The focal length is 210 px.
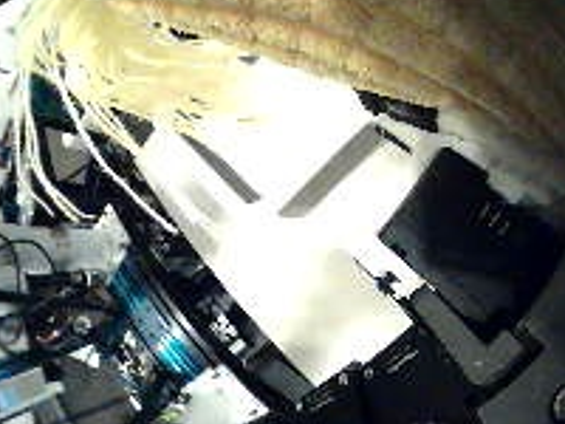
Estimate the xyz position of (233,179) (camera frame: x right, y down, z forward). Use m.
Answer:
(-0.086, -0.058, 0.369)

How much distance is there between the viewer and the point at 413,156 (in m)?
0.36

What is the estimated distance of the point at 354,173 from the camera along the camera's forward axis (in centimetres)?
38.3

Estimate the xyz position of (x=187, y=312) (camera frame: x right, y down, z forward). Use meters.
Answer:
(-0.209, 0.215, 0.405)

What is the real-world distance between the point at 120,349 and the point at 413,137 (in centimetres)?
107.9

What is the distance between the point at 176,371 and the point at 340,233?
479 mm

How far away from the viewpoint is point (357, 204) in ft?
1.23

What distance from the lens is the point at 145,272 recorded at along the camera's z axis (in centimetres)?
41.9

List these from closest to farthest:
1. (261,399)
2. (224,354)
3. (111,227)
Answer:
(261,399) < (224,354) < (111,227)

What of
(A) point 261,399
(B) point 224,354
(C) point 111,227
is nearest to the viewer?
(A) point 261,399

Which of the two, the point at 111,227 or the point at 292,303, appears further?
the point at 111,227

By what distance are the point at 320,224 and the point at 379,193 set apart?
0.403 feet

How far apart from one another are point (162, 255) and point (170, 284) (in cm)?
7.5

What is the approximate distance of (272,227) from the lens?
1.351 ft

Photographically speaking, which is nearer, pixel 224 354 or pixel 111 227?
pixel 224 354

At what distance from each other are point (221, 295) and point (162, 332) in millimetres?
410

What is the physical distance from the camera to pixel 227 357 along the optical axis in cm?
37.2

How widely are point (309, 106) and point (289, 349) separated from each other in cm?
47.9

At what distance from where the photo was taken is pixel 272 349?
100.4 centimetres

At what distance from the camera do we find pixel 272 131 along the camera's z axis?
1.313 ft

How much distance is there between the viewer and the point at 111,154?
1.12m

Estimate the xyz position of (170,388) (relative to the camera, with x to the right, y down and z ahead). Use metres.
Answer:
(-0.264, 0.402, 0.348)
